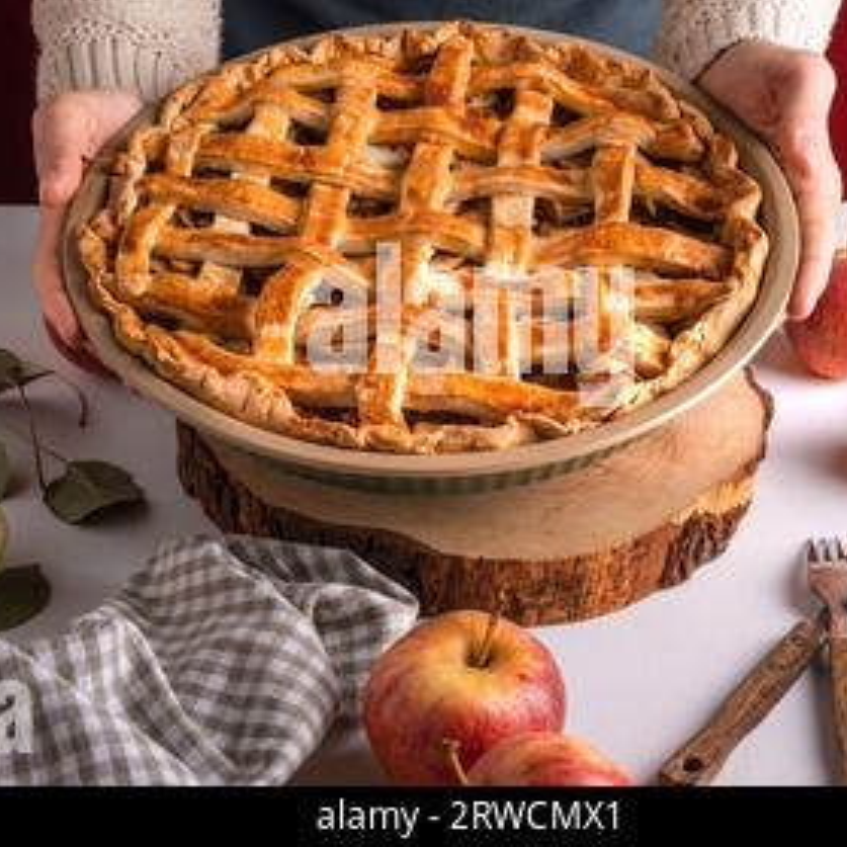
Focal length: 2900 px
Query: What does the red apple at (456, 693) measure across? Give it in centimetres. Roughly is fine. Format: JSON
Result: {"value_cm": 7}
